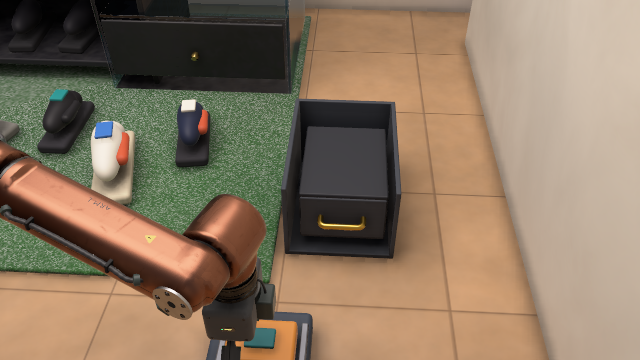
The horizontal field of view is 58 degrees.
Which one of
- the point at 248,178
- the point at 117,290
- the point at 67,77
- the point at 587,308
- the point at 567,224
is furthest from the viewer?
the point at 67,77

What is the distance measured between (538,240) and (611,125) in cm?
33.4

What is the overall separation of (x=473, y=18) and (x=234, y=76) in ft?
2.418

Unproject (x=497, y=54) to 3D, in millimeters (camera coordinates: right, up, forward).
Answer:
(439, 310, 1418)

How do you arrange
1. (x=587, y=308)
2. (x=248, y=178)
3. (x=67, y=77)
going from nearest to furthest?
(x=587, y=308), (x=248, y=178), (x=67, y=77)

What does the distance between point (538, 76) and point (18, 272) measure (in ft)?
3.557

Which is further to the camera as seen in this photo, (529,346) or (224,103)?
(224,103)

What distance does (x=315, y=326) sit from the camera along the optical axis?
1038 millimetres

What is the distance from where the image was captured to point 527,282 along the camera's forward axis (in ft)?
3.653

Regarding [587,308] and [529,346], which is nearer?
[587,308]

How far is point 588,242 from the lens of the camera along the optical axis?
0.849 metres

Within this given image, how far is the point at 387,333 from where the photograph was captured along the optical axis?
3.371 feet

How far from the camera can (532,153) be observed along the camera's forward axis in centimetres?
112.1

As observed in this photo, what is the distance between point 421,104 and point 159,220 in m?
0.769

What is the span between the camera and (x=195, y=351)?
1000mm

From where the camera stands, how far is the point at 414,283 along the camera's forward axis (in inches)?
43.76

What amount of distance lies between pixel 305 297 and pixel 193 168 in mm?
452

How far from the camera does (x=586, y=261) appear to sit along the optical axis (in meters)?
0.854

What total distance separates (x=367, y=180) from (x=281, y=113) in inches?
19.00

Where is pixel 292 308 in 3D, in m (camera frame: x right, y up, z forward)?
(-0.051, -0.239, 1.068)

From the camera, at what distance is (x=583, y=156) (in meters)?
0.880

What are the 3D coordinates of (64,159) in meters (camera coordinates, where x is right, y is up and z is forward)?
(-0.612, 0.049, 1.375)
